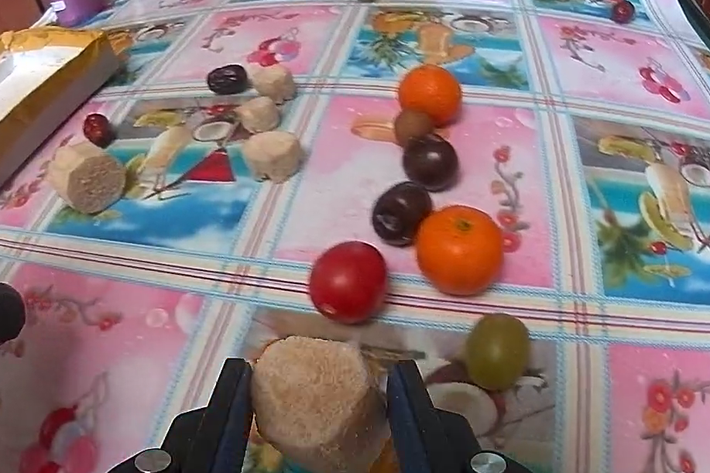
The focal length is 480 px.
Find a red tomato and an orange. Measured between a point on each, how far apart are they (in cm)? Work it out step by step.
Red tomato: at (350, 275), depth ~ 16.8 cm
Orange: at (457, 240), depth ~ 16.8 cm
Offset across the image ~ 4.2 cm
Depth offset = 16.8 - 16.8 = 0.0 cm
Straight-line distance = sqrt(offset across the image**2 + depth offset**2) = sqrt(4.2**2 + 0.0**2) = 4.2 cm
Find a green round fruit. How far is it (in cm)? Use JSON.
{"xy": [496, 345], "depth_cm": 14.8}
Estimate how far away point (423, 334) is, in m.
0.175
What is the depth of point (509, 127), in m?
0.244
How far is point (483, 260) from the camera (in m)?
0.166
